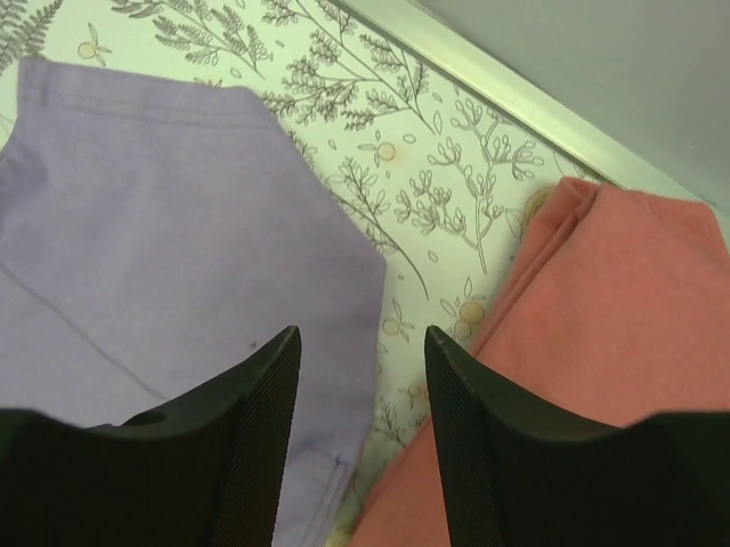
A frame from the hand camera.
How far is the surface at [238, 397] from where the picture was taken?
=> 8.7 centimetres
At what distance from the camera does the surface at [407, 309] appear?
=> 23.0 centimetres
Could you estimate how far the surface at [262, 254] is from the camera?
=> 22.6 centimetres
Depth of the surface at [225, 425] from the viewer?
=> 7.2 centimetres
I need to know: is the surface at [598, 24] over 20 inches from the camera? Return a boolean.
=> false
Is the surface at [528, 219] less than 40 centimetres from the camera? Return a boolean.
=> true
